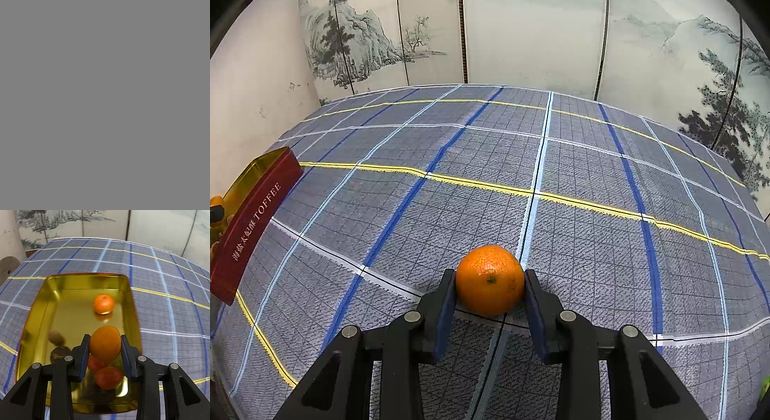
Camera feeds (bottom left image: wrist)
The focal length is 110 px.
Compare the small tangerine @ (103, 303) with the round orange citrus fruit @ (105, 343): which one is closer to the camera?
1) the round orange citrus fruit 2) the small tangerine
1
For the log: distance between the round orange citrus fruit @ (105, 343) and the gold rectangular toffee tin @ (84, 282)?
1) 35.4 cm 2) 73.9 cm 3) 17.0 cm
3
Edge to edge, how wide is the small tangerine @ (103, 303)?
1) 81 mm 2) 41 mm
2
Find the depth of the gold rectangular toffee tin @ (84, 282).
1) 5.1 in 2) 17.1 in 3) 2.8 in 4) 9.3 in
4
